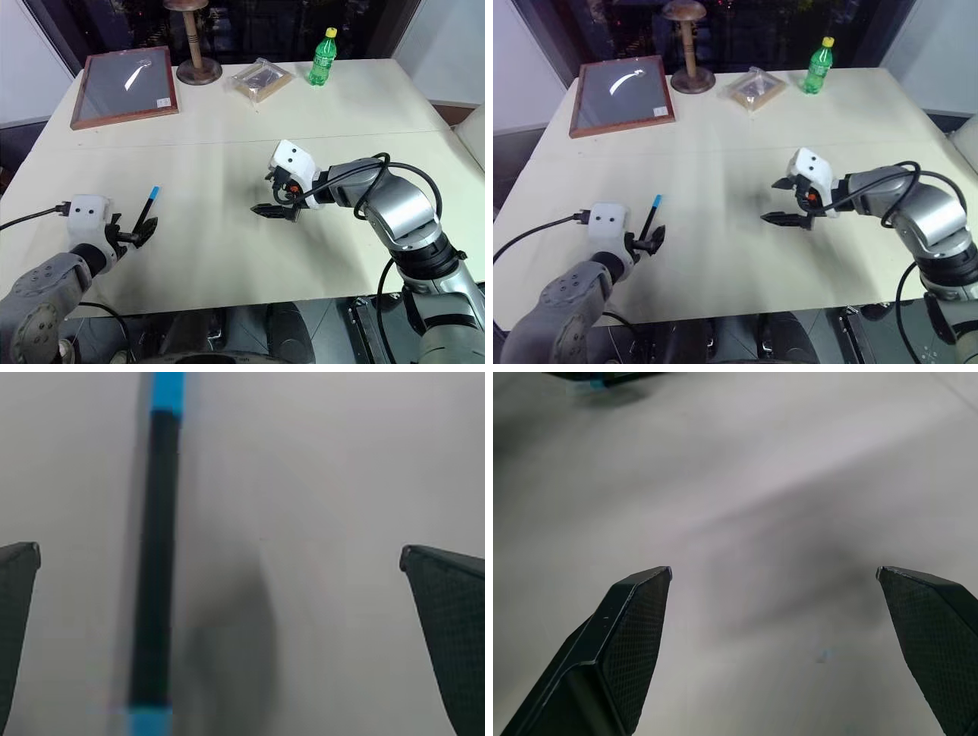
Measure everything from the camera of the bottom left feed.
How far into the scene is the marker at 155,575, counting from the camera? Looks like 126 millimetres.
From the camera, how far is pixel 470,716? Its depth is about 87 millimetres.
Calculate the distance from the marker at 155,575 to pixel 440,610. It's about 62 millimetres.
Would you say pixel 440,610 is behind pixel 290,586, depth-wise, from the camera's view? No.
If you stretched a string from pixel 126,429 straight to pixel 278,573, how long would it be? approx 59 millimetres
does pixel 278,573 sit further than 240 millimetres away from the lens No.
Identify whichever of pixel 126,429 and pixel 215,714 lies farther from the camera. Pixel 126,429 is further away.
What's the range from the camera to pixel 202,546? It's roughly 139 millimetres from the lens.
